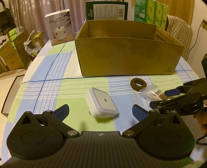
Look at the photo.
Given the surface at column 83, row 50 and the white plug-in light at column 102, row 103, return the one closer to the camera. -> the white plug-in light at column 102, row 103
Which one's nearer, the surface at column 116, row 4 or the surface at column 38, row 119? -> the surface at column 38, row 119
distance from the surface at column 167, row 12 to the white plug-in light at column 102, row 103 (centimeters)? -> 71.8 centimeters
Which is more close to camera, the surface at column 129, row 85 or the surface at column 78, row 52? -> the surface at column 78, row 52
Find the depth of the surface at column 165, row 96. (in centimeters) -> 21.6 centimeters
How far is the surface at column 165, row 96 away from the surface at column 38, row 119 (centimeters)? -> 27.2 centimeters
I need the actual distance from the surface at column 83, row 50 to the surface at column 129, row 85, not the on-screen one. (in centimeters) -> 16.3 centimeters
